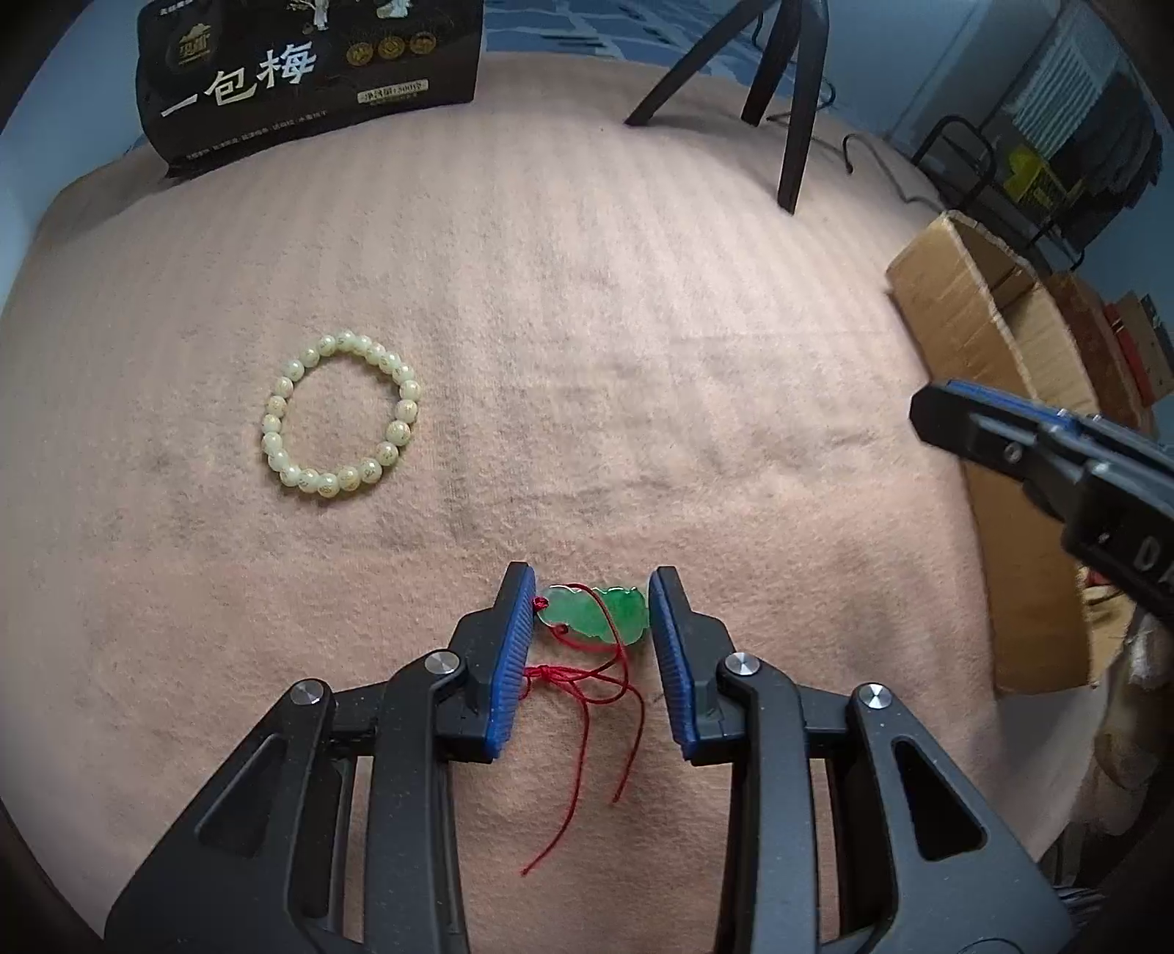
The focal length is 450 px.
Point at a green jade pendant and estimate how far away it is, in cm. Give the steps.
Location: (597, 613)
Edge pixels: (592, 642), (593, 587)
Size in the image = √((593 - 592)² + (642 - 587)²) = 55 px
Real size ≈ 1.6 cm
Distance = focal length · real size / size in the image = 450 · 1.6 / 55 = 13.1 cm
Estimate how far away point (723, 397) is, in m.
0.163
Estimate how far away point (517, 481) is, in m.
0.137
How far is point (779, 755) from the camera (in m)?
0.054
